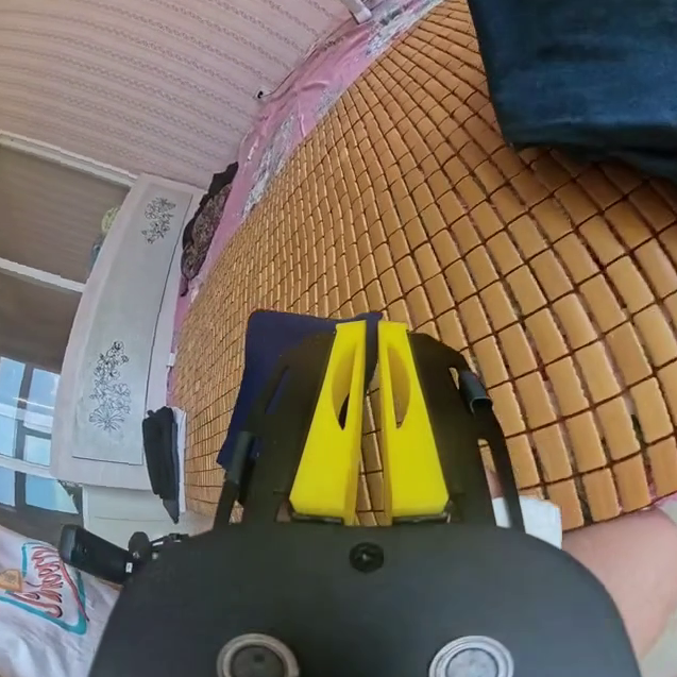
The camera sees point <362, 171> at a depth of 0.361 metres.
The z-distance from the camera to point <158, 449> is 0.766 metres.
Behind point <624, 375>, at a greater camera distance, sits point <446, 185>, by 0.126 metres.
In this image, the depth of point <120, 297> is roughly 1.181 metres.
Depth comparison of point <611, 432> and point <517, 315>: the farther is point <517, 315>.
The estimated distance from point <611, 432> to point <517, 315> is 0.098 metres.
